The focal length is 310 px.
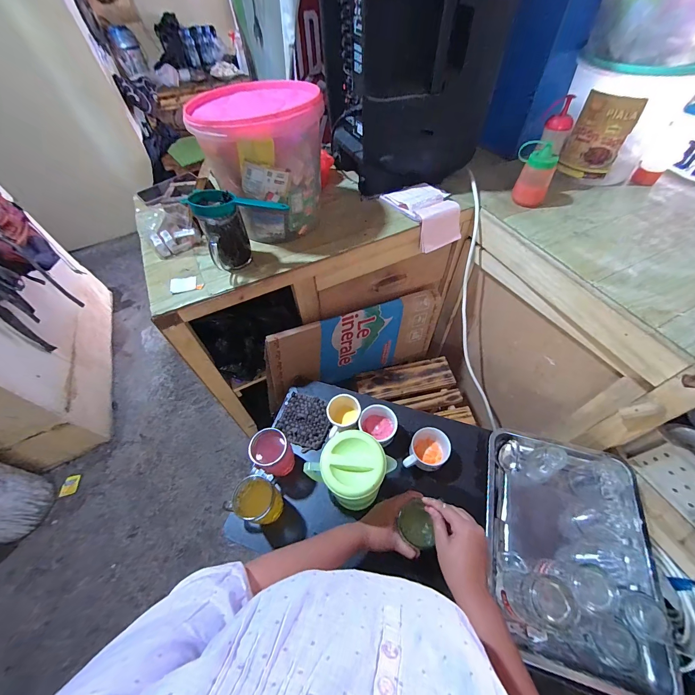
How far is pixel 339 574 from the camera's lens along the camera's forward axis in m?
0.313

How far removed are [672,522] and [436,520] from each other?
0.578 m

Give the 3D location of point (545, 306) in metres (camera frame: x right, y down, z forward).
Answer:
(0.461, -0.095, 0.711)

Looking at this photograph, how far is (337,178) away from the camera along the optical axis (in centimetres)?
91.4

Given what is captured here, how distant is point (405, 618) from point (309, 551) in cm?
23.1

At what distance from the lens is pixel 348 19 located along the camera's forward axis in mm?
632

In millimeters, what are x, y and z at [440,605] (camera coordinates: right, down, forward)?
(90, 251, 297)

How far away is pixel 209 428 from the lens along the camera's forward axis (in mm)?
1560

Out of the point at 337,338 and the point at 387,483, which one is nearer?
the point at 387,483

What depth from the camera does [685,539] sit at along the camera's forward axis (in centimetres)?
62.2

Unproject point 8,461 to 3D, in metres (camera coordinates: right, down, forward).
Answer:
(-1.503, 0.503, 1.354)

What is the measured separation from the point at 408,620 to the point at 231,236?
0.640m

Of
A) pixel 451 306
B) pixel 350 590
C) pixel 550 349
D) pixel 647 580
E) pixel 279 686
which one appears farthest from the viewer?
pixel 451 306

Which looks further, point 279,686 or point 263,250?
point 263,250

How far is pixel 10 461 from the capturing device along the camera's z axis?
4.446ft

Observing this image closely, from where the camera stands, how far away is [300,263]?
2.217ft

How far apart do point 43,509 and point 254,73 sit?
212.0cm

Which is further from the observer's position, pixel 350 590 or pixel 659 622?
pixel 659 622

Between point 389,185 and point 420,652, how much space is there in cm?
85.7

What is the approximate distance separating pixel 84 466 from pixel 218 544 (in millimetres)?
814

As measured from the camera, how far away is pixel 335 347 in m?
0.843

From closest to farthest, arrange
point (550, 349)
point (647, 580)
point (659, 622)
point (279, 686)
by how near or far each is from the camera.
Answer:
point (279, 686) → point (659, 622) → point (647, 580) → point (550, 349)

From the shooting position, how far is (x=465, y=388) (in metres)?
1.135
